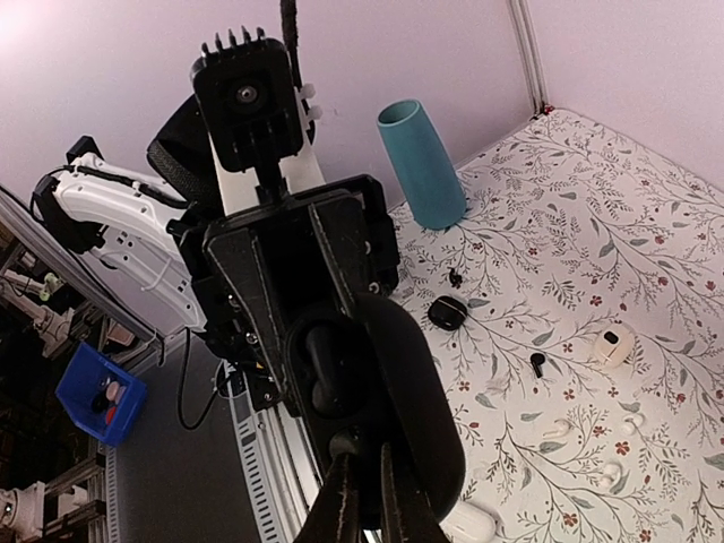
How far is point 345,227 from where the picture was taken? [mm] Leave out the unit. 151
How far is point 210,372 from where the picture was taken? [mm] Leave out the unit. 663
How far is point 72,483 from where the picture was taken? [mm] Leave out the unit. 604
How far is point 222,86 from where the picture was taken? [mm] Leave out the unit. 118
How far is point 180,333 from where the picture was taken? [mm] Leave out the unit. 777
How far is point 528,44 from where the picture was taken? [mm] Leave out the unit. 673
